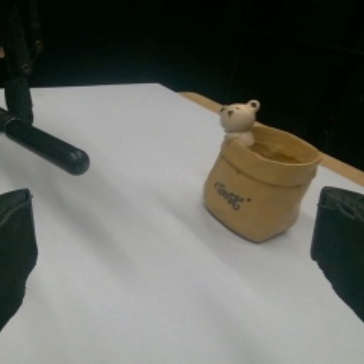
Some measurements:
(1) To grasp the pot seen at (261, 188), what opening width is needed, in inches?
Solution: 2.9
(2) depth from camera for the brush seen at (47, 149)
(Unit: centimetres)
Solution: 20.9
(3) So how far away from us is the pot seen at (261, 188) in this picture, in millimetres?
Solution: 255
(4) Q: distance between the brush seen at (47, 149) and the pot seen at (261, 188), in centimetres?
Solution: 16.1
